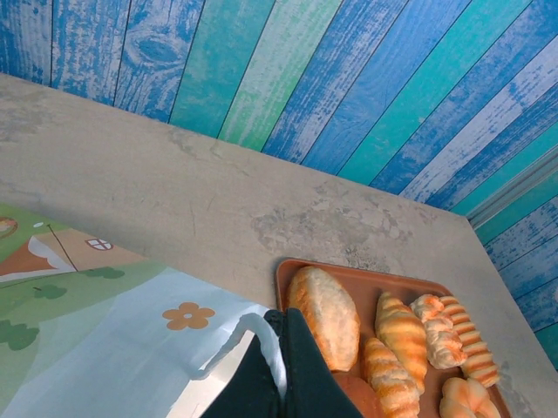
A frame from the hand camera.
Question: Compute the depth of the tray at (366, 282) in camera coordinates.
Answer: Looks like 57.3 cm.

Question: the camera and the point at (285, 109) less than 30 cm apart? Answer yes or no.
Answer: No

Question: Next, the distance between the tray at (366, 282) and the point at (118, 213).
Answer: Just about 39.8 cm.

